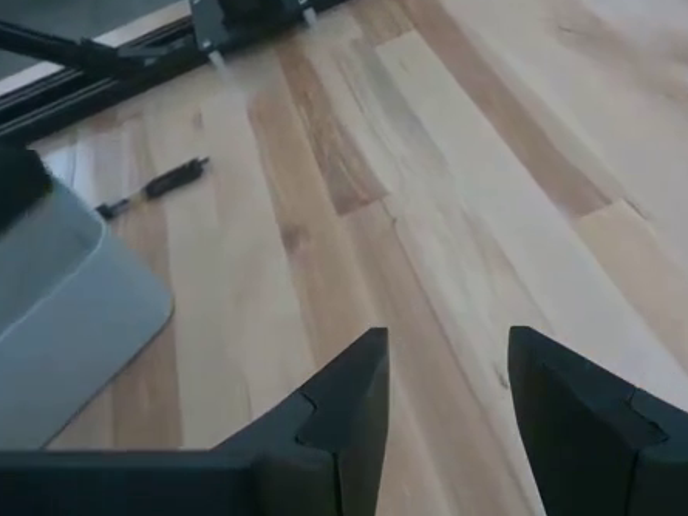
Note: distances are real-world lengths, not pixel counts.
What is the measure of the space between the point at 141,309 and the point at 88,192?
19.9 centimetres

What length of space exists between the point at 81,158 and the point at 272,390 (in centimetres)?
35.1

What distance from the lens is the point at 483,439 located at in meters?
0.244

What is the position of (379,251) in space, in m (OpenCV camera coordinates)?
(0.024, -0.005, 0.332)

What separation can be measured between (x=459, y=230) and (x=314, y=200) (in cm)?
11.6

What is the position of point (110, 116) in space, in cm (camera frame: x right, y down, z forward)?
(-23.9, -14.6, 54.7)

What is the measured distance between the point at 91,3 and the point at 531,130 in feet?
11.461

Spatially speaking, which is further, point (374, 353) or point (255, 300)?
point (255, 300)

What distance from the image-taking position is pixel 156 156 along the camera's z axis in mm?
479

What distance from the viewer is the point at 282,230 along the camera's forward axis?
0.373 meters

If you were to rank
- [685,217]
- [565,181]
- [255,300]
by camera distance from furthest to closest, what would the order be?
[255,300], [565,181], [685,217]

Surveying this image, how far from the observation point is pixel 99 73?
0.533 metres

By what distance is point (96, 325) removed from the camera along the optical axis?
31.8cm

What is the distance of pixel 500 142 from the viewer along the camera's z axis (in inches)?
13.85

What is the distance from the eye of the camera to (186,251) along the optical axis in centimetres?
39.4

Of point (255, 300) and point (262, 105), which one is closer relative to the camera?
point (255, 300)

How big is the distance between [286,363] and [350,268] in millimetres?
73

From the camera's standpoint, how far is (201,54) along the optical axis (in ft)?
1.777

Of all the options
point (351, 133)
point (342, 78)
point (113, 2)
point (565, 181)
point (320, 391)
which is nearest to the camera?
point (320, 391)

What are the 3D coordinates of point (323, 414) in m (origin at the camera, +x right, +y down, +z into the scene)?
(-0.002, 0.021, 0.068)

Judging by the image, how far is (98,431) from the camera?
1.069ft

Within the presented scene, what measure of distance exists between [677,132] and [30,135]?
605 millimetres
